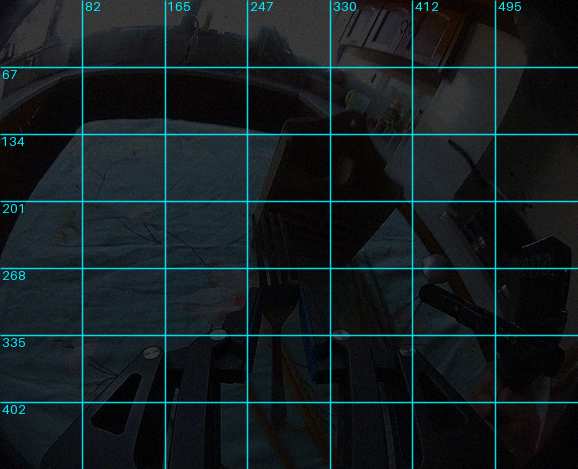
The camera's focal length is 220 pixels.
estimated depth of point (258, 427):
13.7 cm.
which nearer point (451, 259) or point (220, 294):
Point (220, 294).
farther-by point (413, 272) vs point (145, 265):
15.4 cm.
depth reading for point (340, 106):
133.1 cm.
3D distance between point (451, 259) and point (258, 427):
51.6 cm.
